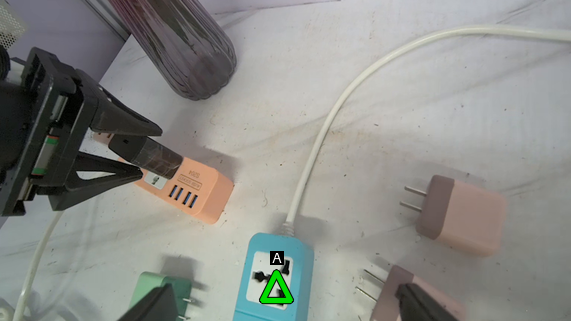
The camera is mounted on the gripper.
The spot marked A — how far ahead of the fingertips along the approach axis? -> 65 millimeters.
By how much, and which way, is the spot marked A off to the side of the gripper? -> Left: 5 millimeters.
